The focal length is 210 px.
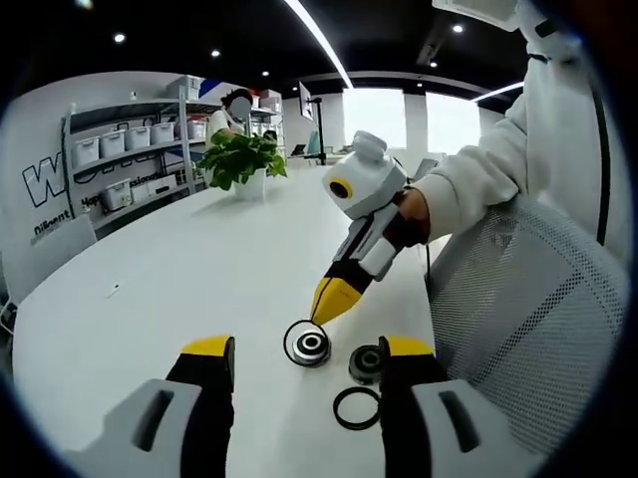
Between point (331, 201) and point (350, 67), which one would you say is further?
point (350, 67)

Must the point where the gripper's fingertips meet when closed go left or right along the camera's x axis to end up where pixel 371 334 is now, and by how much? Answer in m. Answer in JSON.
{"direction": "right", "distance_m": 0.064}

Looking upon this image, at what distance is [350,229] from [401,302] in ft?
0.430

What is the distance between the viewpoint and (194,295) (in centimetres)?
30.6

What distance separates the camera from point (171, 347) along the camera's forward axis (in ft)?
0.675

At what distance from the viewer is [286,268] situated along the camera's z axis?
1.228 ft

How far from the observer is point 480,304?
199 mm

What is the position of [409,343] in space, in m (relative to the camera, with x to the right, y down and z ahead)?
(0.048, 0.051, 0.091)

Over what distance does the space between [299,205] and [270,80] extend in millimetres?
5194

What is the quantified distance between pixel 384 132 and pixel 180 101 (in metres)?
4.690

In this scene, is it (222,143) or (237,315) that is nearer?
(237,315)

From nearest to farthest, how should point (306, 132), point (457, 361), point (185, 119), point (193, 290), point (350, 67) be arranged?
point (457, 361) < point (193, 290) < point (185, 119) < point (350, 67) < point (306, 132)

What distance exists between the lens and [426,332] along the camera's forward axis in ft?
0.724

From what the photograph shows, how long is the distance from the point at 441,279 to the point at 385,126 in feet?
18.226

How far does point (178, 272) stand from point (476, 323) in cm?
51.8

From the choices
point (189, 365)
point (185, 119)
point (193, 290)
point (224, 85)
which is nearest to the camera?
point (189, 365)

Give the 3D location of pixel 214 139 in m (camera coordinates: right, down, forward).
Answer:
(-0.417, -0.430, 0.728)

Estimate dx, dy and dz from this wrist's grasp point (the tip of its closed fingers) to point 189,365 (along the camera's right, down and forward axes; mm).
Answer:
(-58, -5, -47)

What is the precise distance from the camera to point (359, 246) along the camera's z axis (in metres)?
0.199

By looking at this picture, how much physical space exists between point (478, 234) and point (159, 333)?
492mm

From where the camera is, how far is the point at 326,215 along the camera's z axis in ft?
2.042

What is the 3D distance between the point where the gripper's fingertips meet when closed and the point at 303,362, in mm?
102

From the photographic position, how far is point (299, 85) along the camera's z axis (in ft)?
5.544

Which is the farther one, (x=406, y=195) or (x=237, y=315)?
(x=237, y=315)

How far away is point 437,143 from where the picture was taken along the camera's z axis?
439.0cm

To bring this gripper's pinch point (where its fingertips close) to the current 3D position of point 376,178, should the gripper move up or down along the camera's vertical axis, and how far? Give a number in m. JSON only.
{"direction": "up", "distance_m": 0.120}

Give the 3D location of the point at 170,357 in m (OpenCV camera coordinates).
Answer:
(-0.182, 0.144, 0.191)
